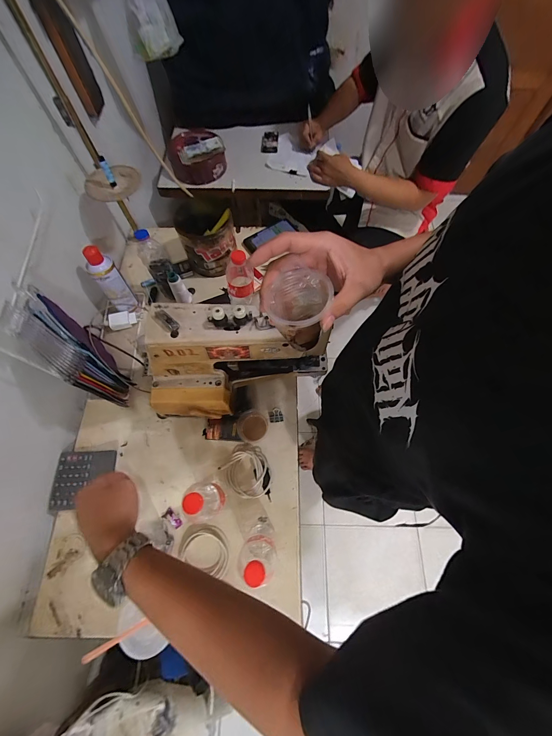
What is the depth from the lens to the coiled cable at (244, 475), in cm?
66.6
